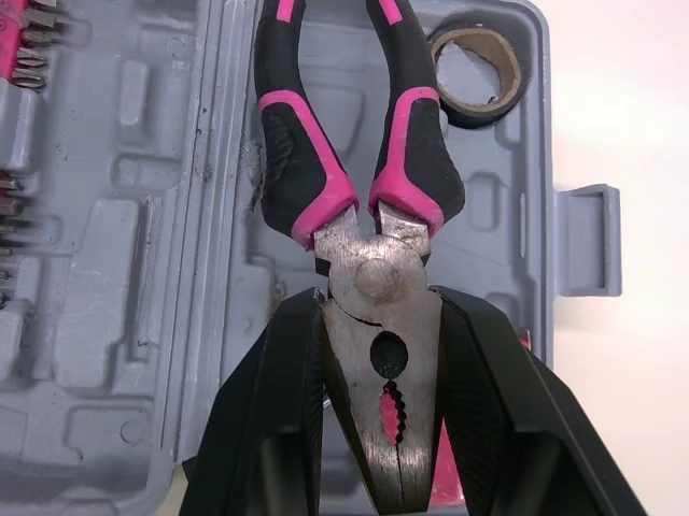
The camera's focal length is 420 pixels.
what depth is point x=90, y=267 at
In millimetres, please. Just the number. 136
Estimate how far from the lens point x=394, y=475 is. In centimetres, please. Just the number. 7.7
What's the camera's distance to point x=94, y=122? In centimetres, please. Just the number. 15.5
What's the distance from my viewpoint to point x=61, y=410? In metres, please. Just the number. 0.143
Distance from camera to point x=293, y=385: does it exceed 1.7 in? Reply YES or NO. YES
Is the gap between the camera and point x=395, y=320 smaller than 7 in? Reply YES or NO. YES
